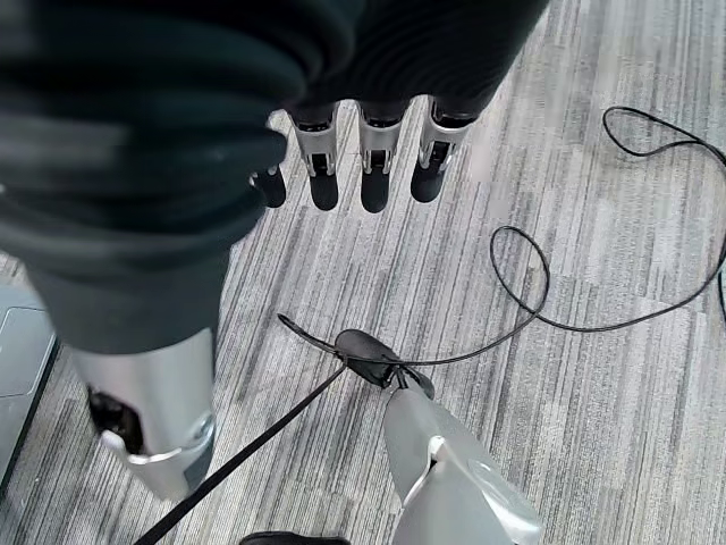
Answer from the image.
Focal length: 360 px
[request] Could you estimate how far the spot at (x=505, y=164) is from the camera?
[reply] about 672 mm
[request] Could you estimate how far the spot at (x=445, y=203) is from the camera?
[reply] about 660 mm
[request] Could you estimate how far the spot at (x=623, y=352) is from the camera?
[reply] about 610 mm
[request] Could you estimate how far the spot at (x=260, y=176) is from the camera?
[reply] about 132 mm
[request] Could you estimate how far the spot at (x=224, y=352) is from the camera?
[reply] about 631 mm
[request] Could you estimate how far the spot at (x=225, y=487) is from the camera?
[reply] about 586 mm
